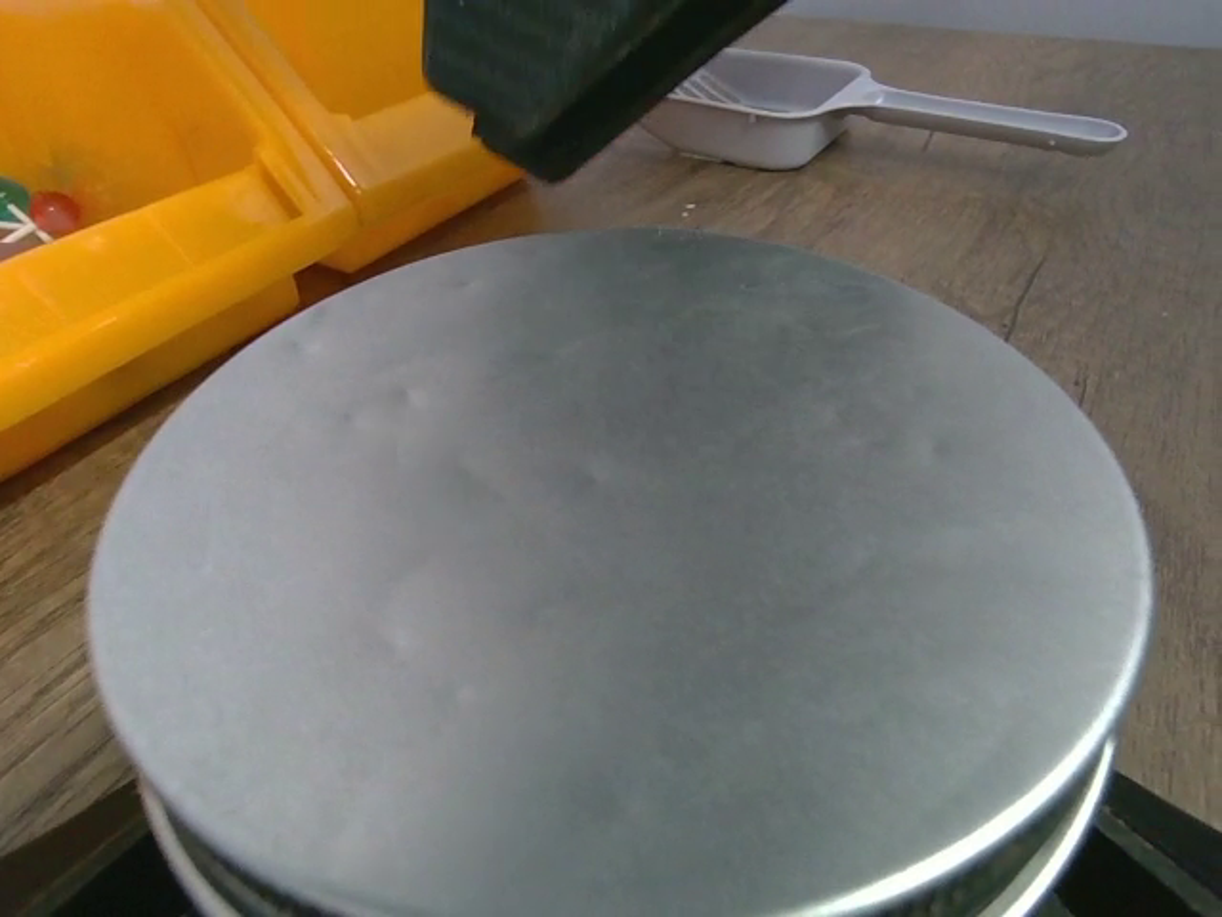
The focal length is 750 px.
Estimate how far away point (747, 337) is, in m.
0.073
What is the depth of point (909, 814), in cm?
3.7
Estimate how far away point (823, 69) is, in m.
0.330
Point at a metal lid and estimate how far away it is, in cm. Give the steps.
Pixel: (631, 572)
Edge pixels: (92, 573), (1150, 573)
Span in pixels = 1150 - 92 = 1058 px
Physical span: about 7.3 cm
Distance = focal length * physical span / span in pixels = 750 * 7.3 / 1058 = 5.2 cm
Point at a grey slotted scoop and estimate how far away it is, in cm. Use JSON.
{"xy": [753, 119], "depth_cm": 28.2}
